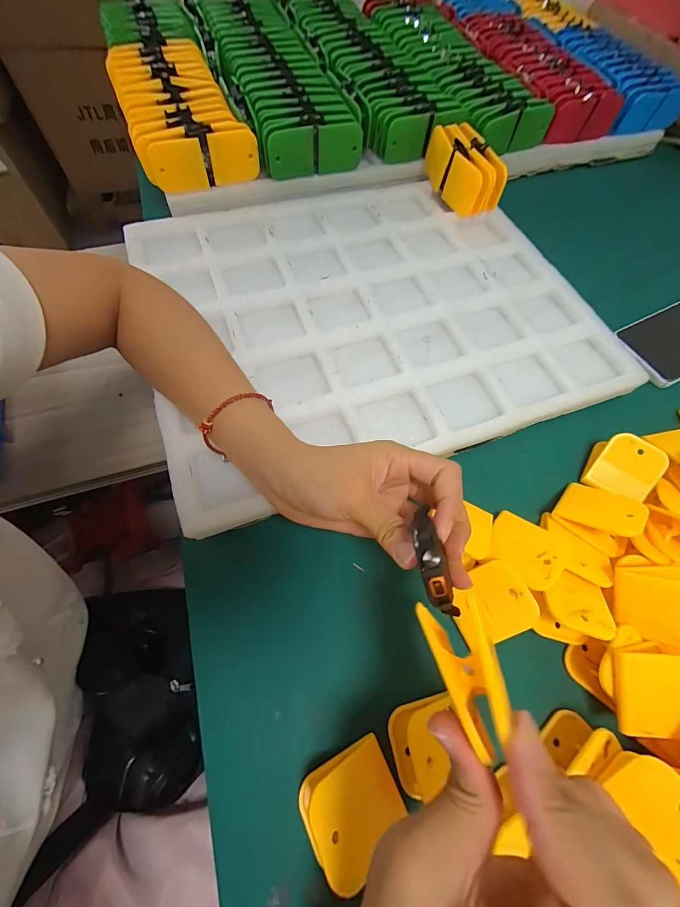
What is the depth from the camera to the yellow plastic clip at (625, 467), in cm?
30.1
